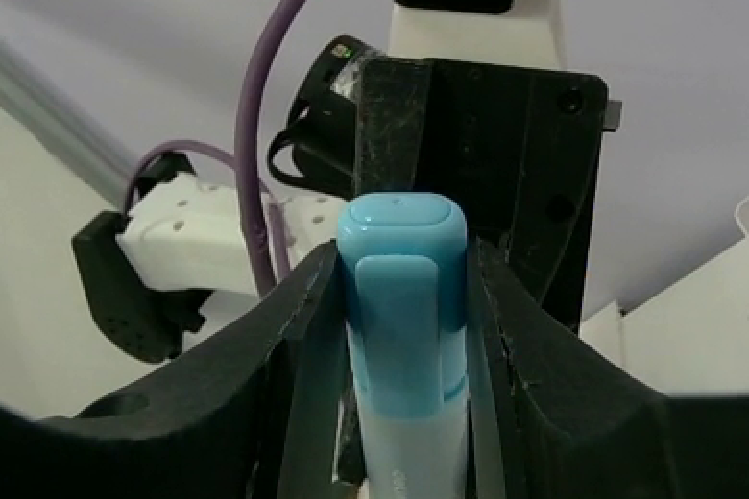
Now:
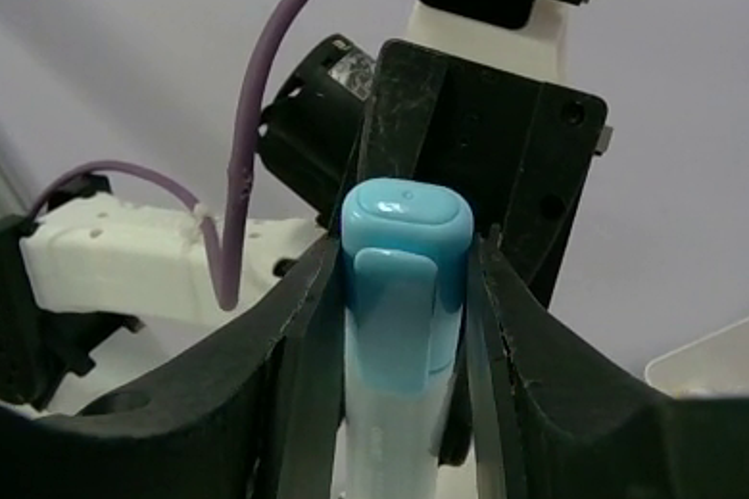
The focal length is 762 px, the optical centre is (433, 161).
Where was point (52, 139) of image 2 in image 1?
[143, 122]
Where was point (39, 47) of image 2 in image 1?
[102, 42]
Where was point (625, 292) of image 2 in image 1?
[725, 129]
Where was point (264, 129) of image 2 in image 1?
moved
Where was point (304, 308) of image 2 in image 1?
on the gripper
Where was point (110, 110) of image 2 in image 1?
[181, 82]
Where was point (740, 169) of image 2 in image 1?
out of view
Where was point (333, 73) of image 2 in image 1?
moved
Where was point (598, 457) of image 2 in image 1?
on the gripper
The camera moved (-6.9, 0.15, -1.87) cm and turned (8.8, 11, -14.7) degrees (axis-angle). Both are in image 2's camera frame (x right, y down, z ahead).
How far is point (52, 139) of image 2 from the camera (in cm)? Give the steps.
Match in image 1: (143, 122)
Lens distortion: small
Without the rotation = (143, 122) rotated by (-8.8, -11, 14.7) degrees = (-31, 141)
Shift in x = -31 - 52 = -83 px
Pixels from centre = -31 - 433 = -464 px
Depth = (focal length * move right - pixels from centre * move ahead) / shift = (762 * (-6.9) - (-464) * (-1.87)) / (-83) = (-5257.8 - 867.68) / (-83) = -6125.48 / (-83) = 73.8 cm
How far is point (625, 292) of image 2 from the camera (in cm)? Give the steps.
Match in image 1: (725, 129)
Lens distortion: small
Without the rotation = (725, 129) rotated by (-8.8, -11, 14.7) degrees = (555, 298)
Shift in x = 555 - 625 = -70 px
Pixels from centre = 555 - 433 = 122 px
Depth = (focal length * move right - pixels from centre * move ahead) / shift = (762 * (-6.9) - 122 * (-1.87)) / (-70) = (-5257.8 - (-228.14)) / (-70) = -5029.66 / (-70) = 71.9 cm
